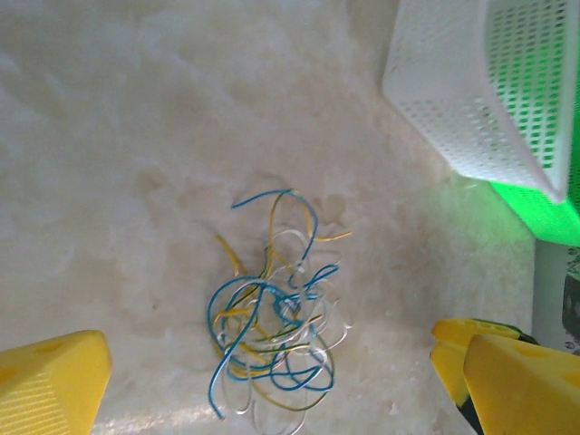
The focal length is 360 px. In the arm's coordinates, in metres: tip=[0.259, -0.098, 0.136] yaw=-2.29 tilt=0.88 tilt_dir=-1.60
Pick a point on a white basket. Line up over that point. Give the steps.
White basket: pixel (480, 74)
Spot straight below the gripper: (123, 295)
Error right in the picture ≈ 0.186 m
Error up in the picture ≈ 0.141 m
Picture right, in the arm's axes = (cos(yaw), sin(yaw)) = (cos(-2.29), sin(-2.29)) = (-0.659, -0.752)
Picture up, in the arm's axes = (-sin(yaw), cos(yaw)) = (0.752, -0.659)
Move = error right * picture right + error up * picture up = 0.186 * (-0.659, -0.752) + 0.141 * (0.752, -0.659) = (-0.017, -0.233) m
New position = tip + move = (0.259, -0.098) + (-0.017, -0.233) = (0.242, -0.331) m
Length of the move = sqrt((-0.017)^2 + (-0.233)^2) = 0.234 m
Lined up before moving (within 0.02 m)? 0.234 >= 0.02, so no
